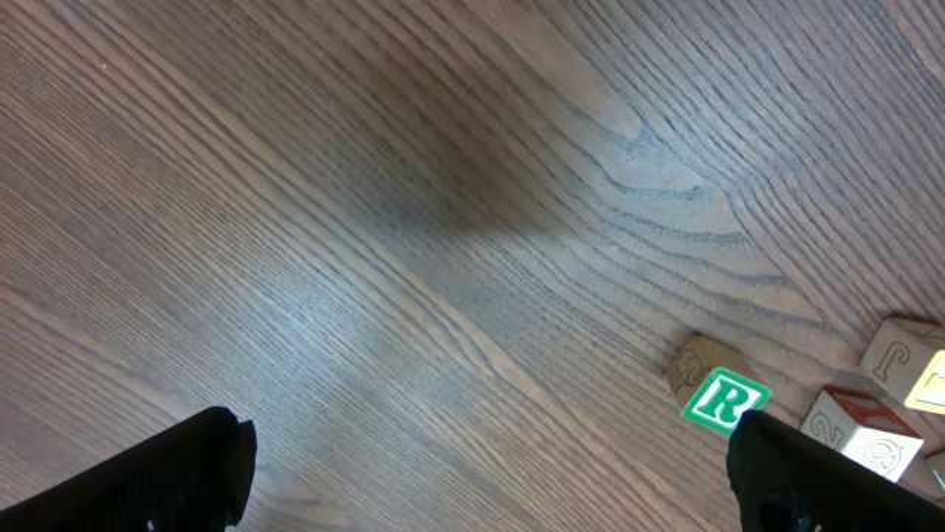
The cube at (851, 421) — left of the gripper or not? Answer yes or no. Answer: No.
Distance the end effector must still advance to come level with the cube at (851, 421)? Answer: Approximately 10 cm.
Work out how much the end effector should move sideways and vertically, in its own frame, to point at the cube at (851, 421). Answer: Right: 18 cm / down: 9 cm.
